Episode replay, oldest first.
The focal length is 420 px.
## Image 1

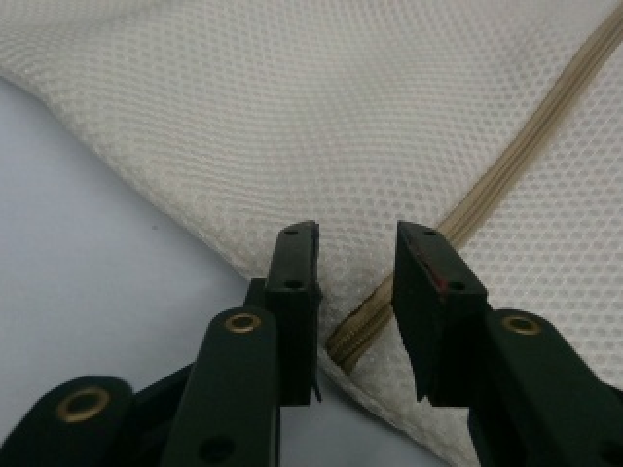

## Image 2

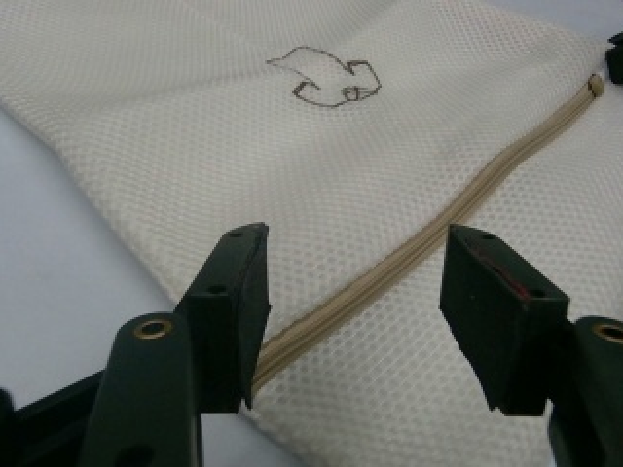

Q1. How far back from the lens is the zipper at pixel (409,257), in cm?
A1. 17.6

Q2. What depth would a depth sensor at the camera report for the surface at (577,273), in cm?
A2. 18.2

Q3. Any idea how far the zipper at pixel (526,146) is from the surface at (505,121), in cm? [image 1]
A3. 1.4

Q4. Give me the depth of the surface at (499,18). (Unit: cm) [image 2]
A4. 30.2

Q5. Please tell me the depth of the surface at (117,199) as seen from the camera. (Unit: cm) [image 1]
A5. 16.5

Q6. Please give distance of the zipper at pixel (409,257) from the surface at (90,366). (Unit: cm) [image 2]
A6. 12.5

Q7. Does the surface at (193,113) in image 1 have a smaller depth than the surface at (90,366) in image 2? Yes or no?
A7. No.

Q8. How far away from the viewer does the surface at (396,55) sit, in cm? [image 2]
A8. 28.5

